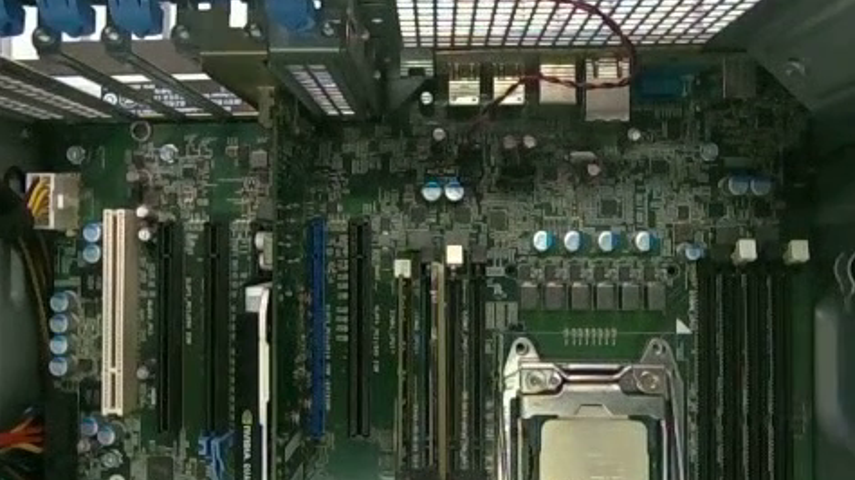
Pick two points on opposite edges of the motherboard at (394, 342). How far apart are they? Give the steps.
Physical size ≈ 31.3 cm
Opposite edges: (52, 359), (801, 322)
Size in pixels = sqrt((801 - 52)^2 + (359 - 322)^2) = 750 px
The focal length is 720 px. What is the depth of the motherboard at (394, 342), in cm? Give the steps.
Depth = focal length * physical size / size in pixels = 720 * 31.3 / 750 = 30.0 cm
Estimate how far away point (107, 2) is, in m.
0.191
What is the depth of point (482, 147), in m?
0.302
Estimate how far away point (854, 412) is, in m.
0.273
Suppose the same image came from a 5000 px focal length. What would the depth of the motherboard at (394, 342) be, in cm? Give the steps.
Depth = focal length * physical size / size in pixels = 5000 * 31.3 / 750 = 208.7 cm
